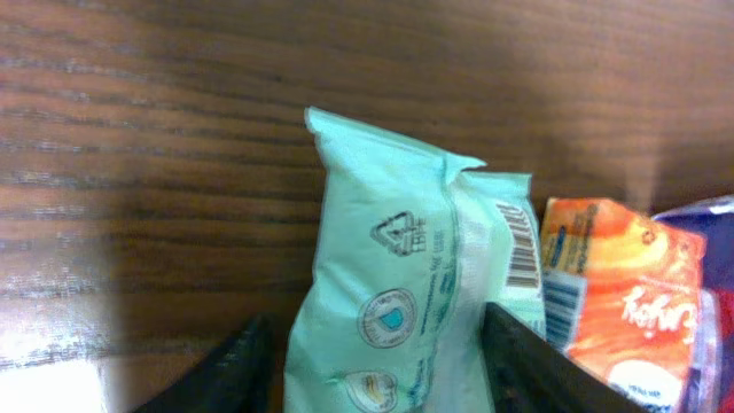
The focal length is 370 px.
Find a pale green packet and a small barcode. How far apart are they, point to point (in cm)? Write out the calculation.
Pale green packet: pixel (385, 326), depth ~ 7.8 cm
Small barcode: pixel (523, 277), depth ~ 9.9 cm
Difference in the image plane ~ 3.8 cm
Depth difference = 9.9 - 7.8 = 2.1 cm
Distance = sqrt(difference in the image plane**2 + depth difference**2) = sqrt(3.8**2 + 2.1**2) = 4.3 cm
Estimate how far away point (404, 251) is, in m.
0.079
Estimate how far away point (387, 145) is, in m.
0.085
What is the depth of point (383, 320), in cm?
7.8
